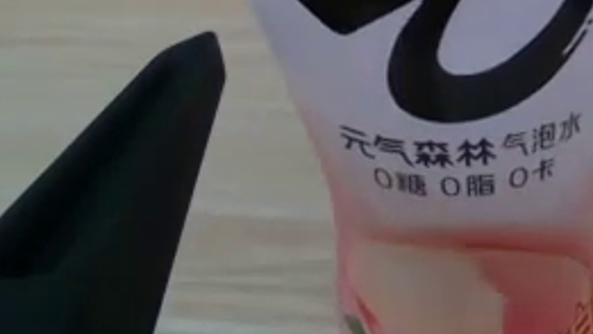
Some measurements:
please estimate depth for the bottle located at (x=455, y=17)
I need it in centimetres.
Roughly 8.2 cm.
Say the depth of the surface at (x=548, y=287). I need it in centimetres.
The depth is 12.1 cm.
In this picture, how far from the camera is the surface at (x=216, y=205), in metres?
Its depth is about 0.234 m.
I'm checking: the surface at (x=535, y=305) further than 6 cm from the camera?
Yes
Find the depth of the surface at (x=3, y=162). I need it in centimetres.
The surface at (x=3, y=162) sits about 27.7 cm away.
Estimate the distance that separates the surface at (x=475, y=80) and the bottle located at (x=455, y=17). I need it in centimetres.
Approximately 1.0 cm.
